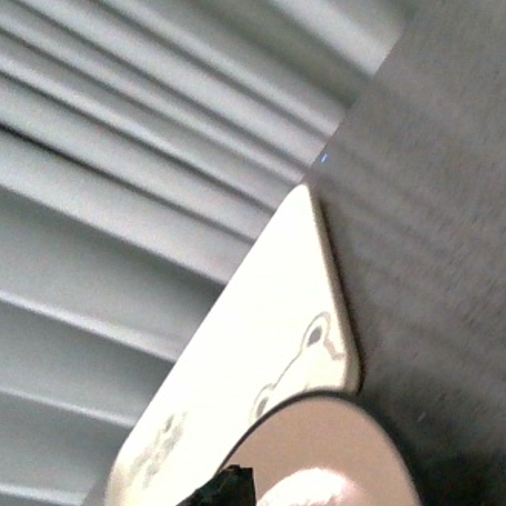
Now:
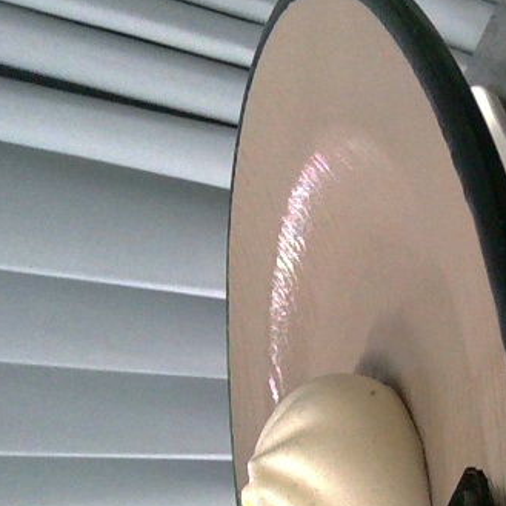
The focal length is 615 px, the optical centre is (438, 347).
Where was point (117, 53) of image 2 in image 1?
[34, 104]
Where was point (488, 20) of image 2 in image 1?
[318, 150]
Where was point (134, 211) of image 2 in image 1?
[3, 228]
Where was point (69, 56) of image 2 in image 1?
out of view
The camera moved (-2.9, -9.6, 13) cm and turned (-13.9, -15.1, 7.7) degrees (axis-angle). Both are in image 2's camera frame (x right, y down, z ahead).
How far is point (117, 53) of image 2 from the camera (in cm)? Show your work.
In image 1: (34, 104)
Lens distortion: too large to triangulate
Depth ≈ 34.9 cm
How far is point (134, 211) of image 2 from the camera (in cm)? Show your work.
In image 1: (3, 228)
Lens distortion: too large to triangulate
Depth ≈ 44.3 cm
